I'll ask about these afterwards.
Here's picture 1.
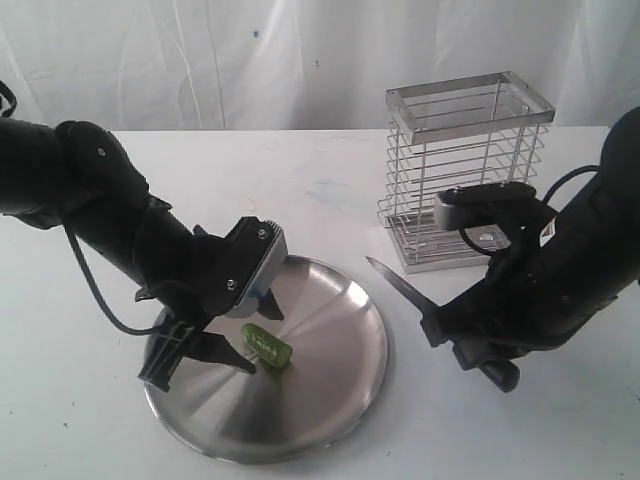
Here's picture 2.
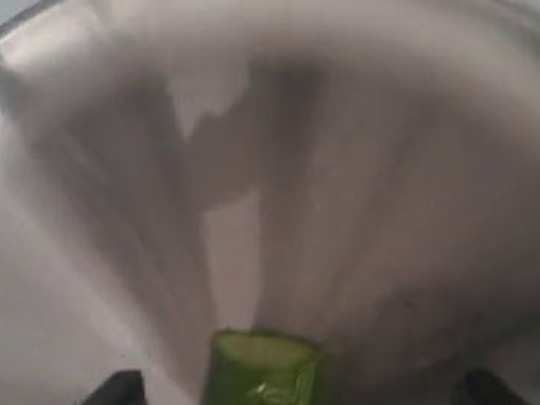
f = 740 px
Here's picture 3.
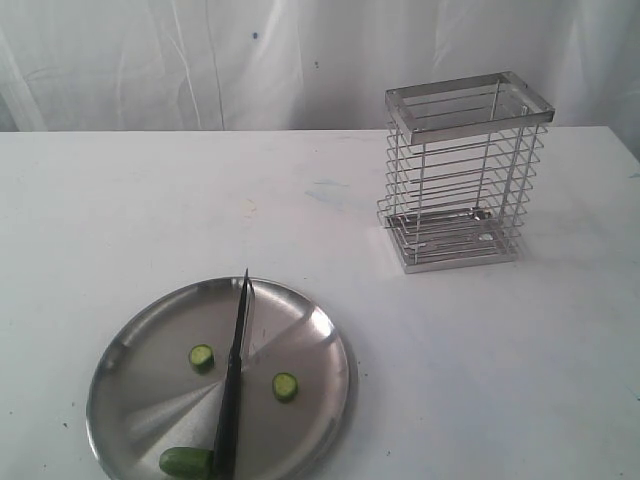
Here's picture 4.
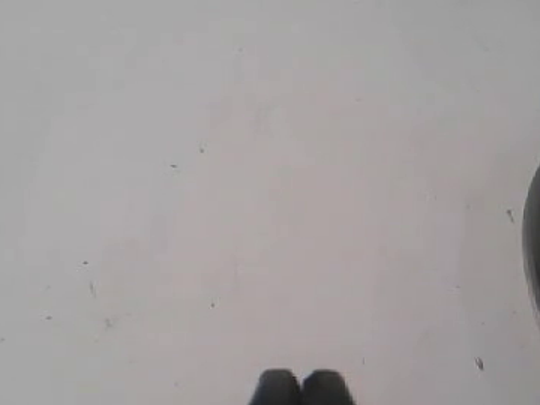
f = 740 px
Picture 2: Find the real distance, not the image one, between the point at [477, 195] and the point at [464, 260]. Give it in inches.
0.6 inches.

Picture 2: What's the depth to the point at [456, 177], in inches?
6.9 inches.

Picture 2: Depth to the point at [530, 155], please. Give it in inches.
6.7 inches.

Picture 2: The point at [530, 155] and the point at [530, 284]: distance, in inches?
1.2 inches.

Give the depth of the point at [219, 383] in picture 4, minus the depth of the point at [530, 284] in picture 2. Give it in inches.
2.8 inches.

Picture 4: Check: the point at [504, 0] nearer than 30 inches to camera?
Yes.

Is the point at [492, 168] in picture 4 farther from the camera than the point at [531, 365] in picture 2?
Yes.

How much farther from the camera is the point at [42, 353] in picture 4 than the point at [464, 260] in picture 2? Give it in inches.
2.8 inches.

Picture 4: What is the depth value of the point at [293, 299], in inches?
10.3 inches.

